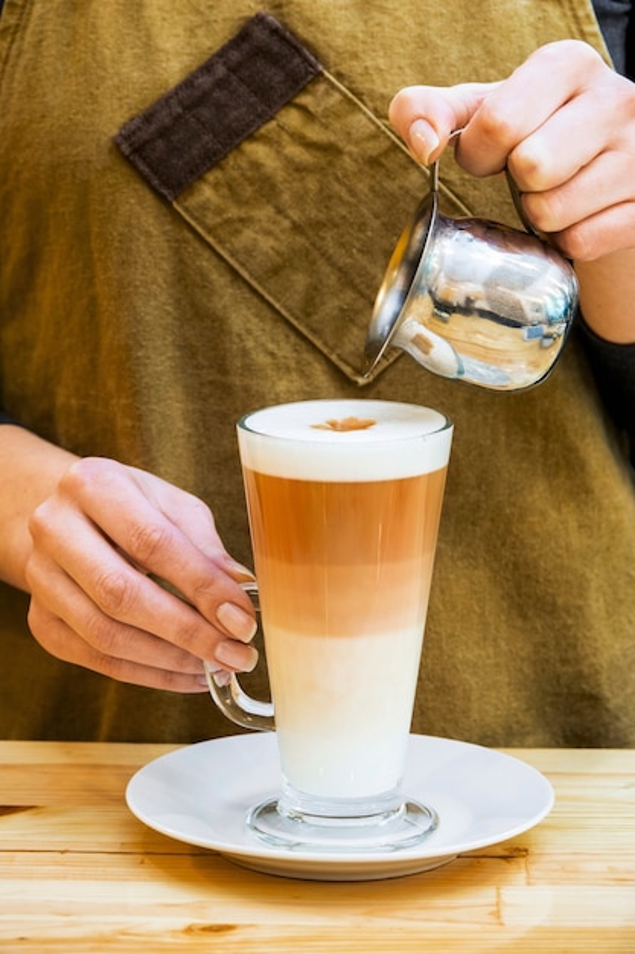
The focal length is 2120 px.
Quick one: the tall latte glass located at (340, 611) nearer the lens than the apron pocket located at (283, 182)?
yes
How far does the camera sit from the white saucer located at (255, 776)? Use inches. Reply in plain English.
The white saucer located at (255, 776) appears at a camera distance of 31.9 in.
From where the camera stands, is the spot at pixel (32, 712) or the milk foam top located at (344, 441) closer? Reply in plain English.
Between the spot at pixel (32, 712) and the milk foam top located at (344, 441), the one more in the foreground is the milk foam top located at (344, 441).
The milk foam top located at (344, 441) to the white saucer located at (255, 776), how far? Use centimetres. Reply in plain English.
In the real scene, the milk foam top located at (344, 441) and the white saucer located at (255, 776) are separated by 15.7 cm, point to point.
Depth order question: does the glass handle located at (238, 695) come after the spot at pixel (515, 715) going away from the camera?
no
